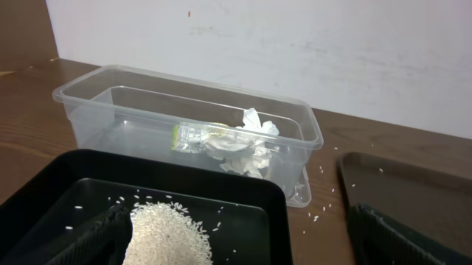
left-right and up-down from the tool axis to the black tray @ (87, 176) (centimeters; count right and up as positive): -18.9, -11.0
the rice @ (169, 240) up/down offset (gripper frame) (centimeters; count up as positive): -14.0
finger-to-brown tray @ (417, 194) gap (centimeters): 41.0
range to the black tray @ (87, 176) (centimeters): 30.0
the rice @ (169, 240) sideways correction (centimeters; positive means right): -7.0
